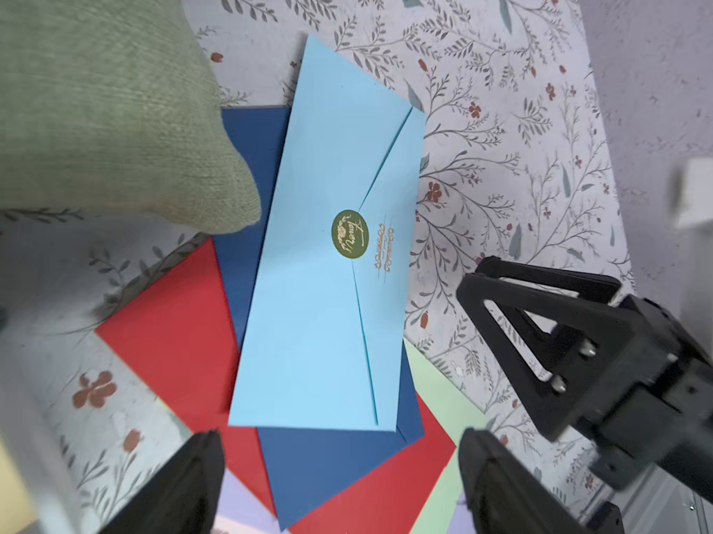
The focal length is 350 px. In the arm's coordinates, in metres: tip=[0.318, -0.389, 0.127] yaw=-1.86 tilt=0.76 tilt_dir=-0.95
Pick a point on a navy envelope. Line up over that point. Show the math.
Navy envelope: pixel (317, 462)
Where the gripper would land: (247, 370)
Error right in the image ~ 0.043 m
Error up in the image ~ -0.054 m
Image right, in the arm's axes = (cos(yaw), sin(yaw)) = (cos(-1.86), sin(-1.86)) = (-0.285, -0.958)
Image up, in the arm's axes = (-sin(yaw), cos(yaw)) = (0.958, -0.285)
Move = error right * image right + error up * image up = 0.043 * (-0.285, -0.958) + (-0.054) * (0.958, -0.285) = (-0.064, -0.026) m
Target = tip + move = (0.318, -0.389) + (-0.064, -0.026) = (0.254, -0.415) m
Distance to move = sqrt((-0.064)**2 + (-0.026)**2) = 0.069 m
Lined up to begin with (within 0.02 m)? 0.069 >= 0.02, so no
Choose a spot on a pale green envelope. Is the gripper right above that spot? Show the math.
Pale green envelope: pixel (454, 409)
Where the gripper would land: (247, 370)
Error right in the image ~ 0.155 m
Error up in the image ~ -0.044 m
Image right, in the arm's axes = (cos(yaw), sin(yaw)) = (cos(-1.86), sin(-1.86)) = (-0.285, -0.958)
Image up, in the arm's axes = (-sin(yaw), cos(yaw)) = (0.958, -0.285)
Move = error right * image right + error up * image up = 0.155 * (-0.285, -0.958) + (-0.044) * (0.958, -0.285) = (-0.086, -0.136) m
Target = tip + move = (0.318, -0.389) + (-0.086, -0.136) = (0.232, -0.525) m
Distance to move = sqrt((-0.086)**2 + (-0.136)**2) = 0.161 m
Lined up (within 0.02 m)? 0.161 >= 0.02, so no
